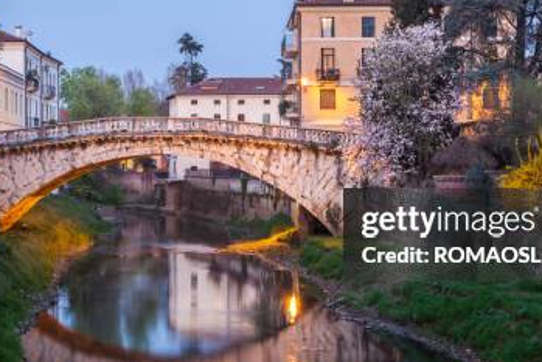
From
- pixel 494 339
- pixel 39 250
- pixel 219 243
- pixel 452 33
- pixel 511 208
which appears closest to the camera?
pixel 494 339

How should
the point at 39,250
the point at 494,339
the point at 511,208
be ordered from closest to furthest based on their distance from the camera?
the point at 494,339
the point at 511,208
the point at 39,250

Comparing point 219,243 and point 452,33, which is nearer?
point 452,33

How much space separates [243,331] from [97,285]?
39.5 feet

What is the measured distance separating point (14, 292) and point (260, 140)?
18168mm

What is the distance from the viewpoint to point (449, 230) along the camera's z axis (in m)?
40.4

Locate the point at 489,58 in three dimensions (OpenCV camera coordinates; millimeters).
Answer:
(8672, -4858, 44991)

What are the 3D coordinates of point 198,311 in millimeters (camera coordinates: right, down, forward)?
(-2774, 4948, 43461)

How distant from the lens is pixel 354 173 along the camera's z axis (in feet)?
169

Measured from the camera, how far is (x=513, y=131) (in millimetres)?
40658

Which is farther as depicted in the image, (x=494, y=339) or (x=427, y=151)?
(x=427, y=151)

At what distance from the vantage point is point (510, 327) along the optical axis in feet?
99.1

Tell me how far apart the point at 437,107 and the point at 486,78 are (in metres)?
4.46

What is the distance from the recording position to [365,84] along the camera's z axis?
49567 millimetres

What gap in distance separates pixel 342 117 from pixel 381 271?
27.9m

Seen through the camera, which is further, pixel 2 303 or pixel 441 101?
pixel 441 101

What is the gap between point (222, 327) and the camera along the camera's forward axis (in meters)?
40.0

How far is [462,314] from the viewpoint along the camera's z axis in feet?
111

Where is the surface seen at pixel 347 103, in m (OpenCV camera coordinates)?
(4.69, -4.79, 70.10)

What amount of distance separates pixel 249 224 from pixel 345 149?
28.0 meters

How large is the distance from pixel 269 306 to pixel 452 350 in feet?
40.5

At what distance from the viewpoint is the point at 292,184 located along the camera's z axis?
54.4 m

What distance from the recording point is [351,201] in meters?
51.9
